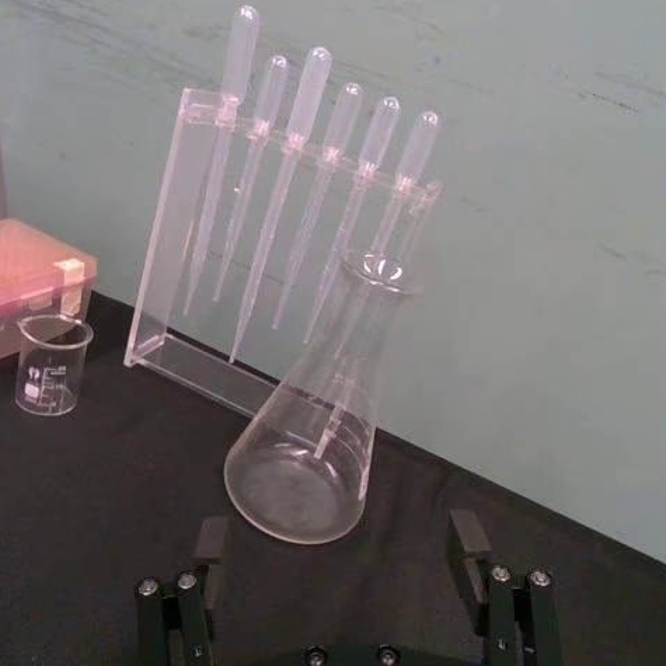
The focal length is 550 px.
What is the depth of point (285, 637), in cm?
25.1
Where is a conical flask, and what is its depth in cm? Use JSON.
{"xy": [296, 470], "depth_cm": 33.2}
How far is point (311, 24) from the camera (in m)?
0.59
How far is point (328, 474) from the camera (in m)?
0.33
